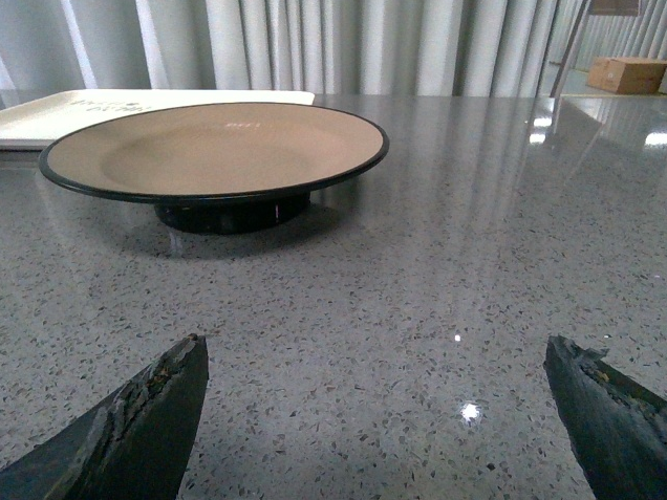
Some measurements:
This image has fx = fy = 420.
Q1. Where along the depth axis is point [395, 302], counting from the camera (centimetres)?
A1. 20.7 cm.

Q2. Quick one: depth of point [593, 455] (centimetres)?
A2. 8.3 cm.

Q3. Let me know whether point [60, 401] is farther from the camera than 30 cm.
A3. No.

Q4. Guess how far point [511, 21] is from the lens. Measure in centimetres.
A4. 65.4 cm.

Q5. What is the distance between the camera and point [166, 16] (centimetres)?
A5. 65.9 cm.

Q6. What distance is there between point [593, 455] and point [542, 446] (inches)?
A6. 2.5 in.

